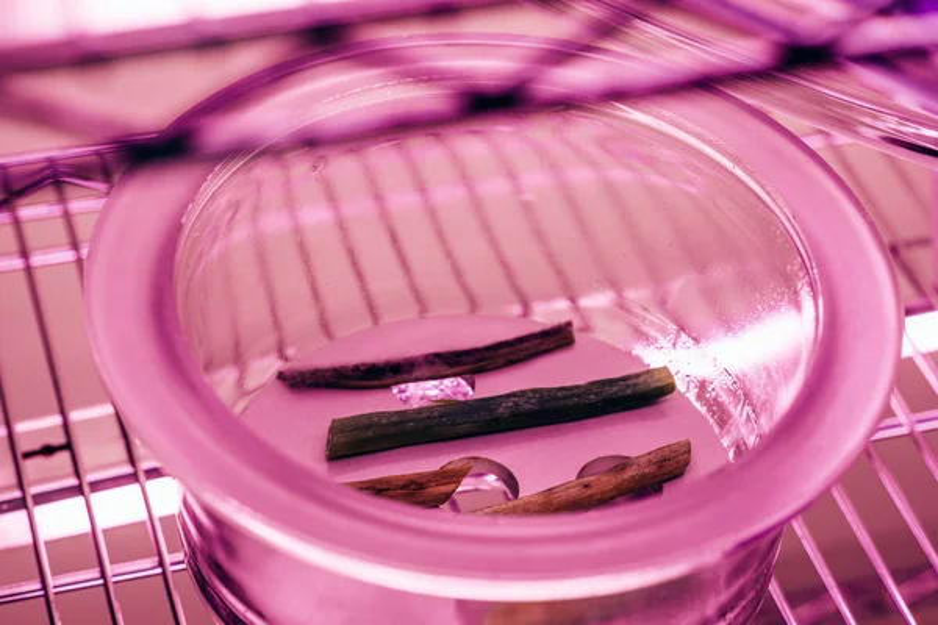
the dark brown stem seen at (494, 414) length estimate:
130 mm
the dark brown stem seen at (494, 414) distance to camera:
671 mm
